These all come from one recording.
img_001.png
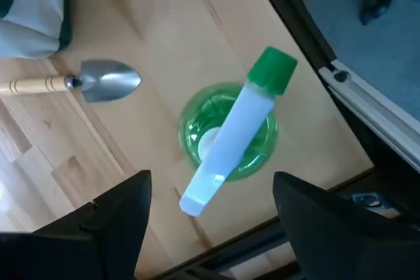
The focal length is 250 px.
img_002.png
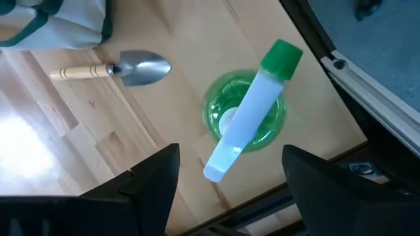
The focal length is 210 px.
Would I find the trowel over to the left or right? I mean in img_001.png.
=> left
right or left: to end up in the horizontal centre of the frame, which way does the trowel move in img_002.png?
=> right
